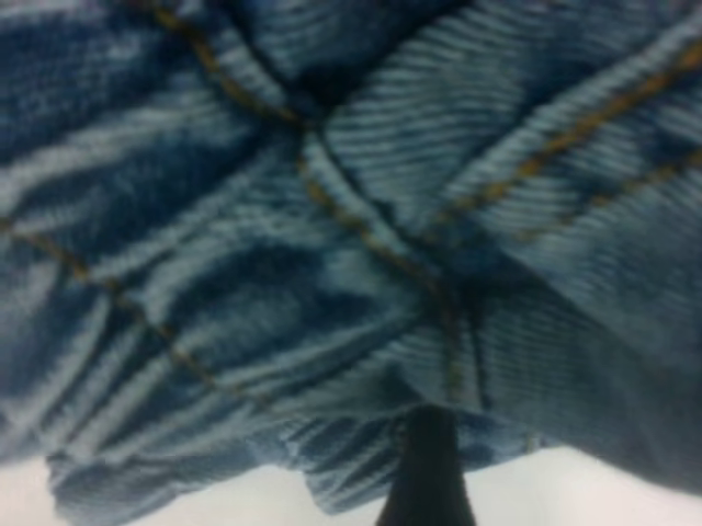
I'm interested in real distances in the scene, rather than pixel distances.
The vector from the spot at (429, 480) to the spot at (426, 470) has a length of 0.3 centimeters.
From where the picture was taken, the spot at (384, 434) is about 13.2 centimeters away.
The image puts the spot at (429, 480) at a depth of 9.5 centimeters.
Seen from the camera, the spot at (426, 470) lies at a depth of 9.7 centimeters.
